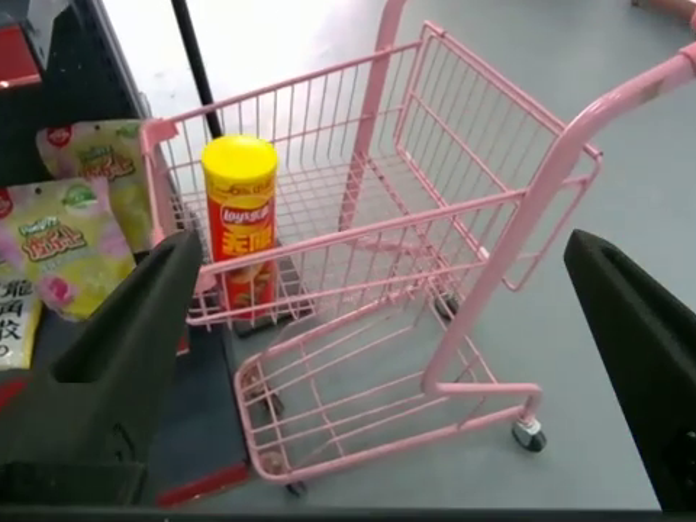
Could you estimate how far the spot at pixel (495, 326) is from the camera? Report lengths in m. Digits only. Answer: 1.343
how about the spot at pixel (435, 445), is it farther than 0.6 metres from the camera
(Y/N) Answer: Y
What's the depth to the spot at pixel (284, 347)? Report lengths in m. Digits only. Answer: 1.140
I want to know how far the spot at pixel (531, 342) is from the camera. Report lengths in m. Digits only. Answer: 1.314
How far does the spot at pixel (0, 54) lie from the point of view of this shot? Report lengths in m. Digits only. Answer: 0.367
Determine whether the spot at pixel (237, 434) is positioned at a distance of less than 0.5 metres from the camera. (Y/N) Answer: N
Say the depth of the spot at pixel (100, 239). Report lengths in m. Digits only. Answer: 0.616
